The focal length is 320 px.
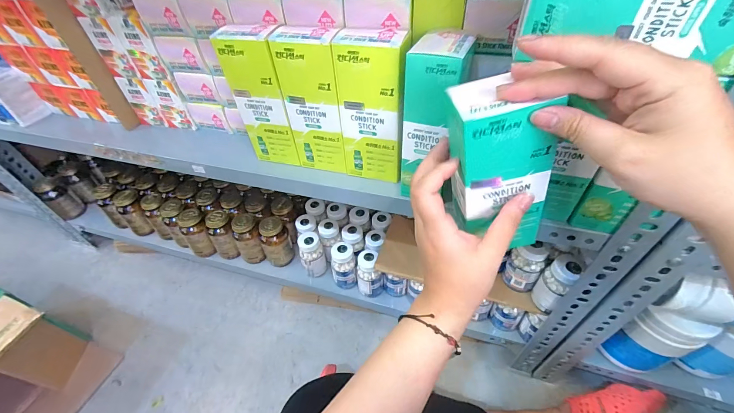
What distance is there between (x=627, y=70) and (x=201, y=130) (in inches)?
22.42

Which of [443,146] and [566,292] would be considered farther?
[566,292]

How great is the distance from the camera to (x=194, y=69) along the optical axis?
1.510 ft

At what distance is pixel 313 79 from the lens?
35.1cm

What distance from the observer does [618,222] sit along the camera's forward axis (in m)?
0.32

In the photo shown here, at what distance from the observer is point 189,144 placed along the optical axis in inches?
22.65

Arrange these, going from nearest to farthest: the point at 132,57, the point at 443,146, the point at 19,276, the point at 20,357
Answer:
the point at 443,146, the point at 132,57, the point at 20,357, the point at 19,276

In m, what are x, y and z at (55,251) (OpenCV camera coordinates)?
(-0.865, 0.124, 0.885)

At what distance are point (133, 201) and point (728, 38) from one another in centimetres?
93.7

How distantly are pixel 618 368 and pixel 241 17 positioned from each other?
76.0 centimetres

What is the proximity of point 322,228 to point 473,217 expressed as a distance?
402 mm

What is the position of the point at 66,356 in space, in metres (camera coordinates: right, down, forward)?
(-0.635, 0.316, 0.673)

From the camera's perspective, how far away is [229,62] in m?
0.37

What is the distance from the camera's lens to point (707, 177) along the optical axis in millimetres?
170

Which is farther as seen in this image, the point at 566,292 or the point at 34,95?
the point at 34,95

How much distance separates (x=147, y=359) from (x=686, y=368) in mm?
1002

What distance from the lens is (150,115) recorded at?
55.0cm

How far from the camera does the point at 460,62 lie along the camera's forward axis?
0.27 metres

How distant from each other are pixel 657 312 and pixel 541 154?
0.36 meters

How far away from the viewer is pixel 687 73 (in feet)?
0.53

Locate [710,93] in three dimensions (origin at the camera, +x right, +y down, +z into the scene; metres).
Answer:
(0.175, -0.057, 0.163)

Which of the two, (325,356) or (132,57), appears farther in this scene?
(325,356)

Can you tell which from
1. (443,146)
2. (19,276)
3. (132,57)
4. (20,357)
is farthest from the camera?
(19,276)
